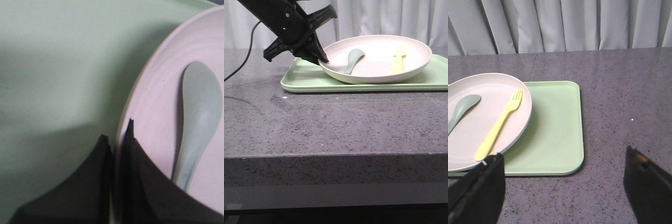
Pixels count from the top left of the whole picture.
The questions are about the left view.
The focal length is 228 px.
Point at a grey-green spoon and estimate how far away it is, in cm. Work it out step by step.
Location: (199, 112)
Edges: (194, 171), (205, 65)
Apparent span = sqrt((205 - 194)**2 + (171 - 65)**2) = 107 px
Real span ~ 8.6 cm
Depth = focal length * real span / apparent span = 228 * 8.6 / 107 = 18.3 cm
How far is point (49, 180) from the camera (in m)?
0.129
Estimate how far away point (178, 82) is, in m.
0.176
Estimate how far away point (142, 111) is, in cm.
15.7
